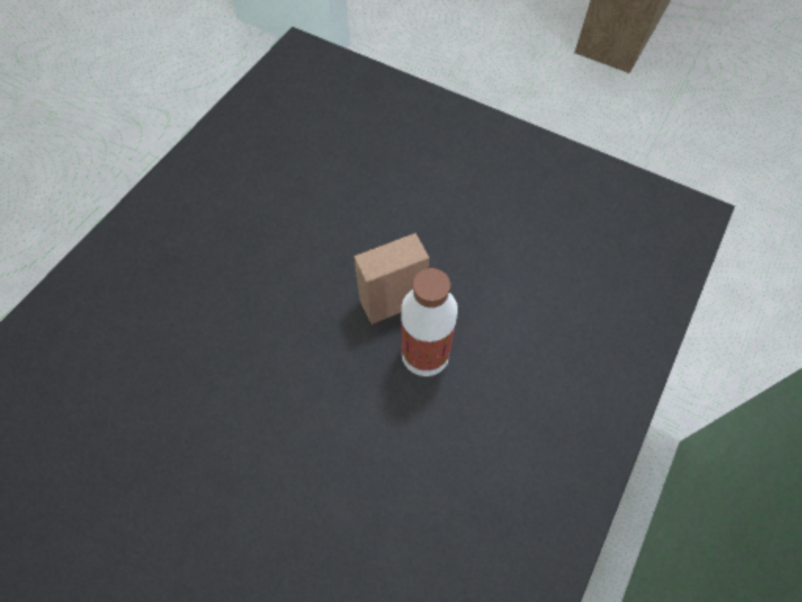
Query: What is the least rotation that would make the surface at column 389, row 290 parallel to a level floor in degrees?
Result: 90°
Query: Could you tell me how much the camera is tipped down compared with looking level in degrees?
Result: 62°
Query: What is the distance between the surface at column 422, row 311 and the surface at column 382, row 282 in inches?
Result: 3.1 inches
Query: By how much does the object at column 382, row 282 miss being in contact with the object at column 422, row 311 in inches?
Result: 1.1 inches
